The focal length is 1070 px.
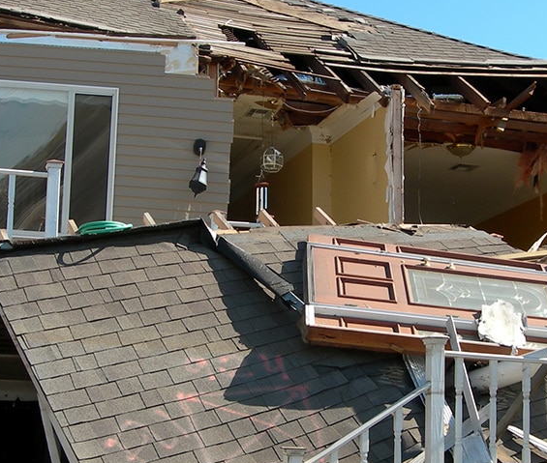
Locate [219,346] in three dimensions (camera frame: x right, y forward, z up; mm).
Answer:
(-402, 7970, -855)

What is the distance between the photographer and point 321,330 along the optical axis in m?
7.99

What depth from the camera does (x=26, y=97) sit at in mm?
11966

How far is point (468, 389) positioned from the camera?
6760 mm

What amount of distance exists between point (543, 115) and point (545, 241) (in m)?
3.01

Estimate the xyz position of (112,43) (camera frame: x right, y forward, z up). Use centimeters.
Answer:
(-178, 1217, 209)

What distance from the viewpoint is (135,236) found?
8916mm

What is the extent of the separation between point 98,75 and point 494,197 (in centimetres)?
828

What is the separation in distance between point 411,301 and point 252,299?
4.18 ft

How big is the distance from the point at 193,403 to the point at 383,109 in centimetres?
644

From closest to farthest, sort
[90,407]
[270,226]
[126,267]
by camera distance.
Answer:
[90,407] < [126,267] < [270,226]

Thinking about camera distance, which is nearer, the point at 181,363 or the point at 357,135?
the point at 181,363

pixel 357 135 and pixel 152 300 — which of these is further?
pixel 357 135

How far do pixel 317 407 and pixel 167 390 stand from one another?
1.07 meters

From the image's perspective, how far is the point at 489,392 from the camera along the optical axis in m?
7.39

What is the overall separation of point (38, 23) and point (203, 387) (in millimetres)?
6124

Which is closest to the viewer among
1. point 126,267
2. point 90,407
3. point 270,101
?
point 90,407

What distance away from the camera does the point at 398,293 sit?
855 centimetres

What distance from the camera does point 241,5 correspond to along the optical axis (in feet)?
51.6

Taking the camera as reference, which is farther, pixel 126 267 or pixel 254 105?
pixel 254 105

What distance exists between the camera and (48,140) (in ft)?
39.3

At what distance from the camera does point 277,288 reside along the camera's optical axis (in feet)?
27.6

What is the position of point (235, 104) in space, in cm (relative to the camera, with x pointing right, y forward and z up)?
(-48, 1385, 162)
